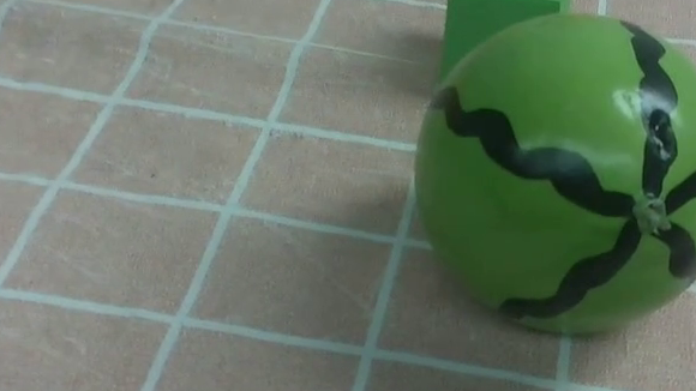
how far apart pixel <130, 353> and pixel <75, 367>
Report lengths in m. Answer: 0.013 metres
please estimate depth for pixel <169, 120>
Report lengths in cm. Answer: 34.2 centimetres
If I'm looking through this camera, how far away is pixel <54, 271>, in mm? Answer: 295 millimetres
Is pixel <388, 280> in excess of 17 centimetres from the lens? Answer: yep
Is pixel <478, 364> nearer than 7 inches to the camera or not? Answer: nope
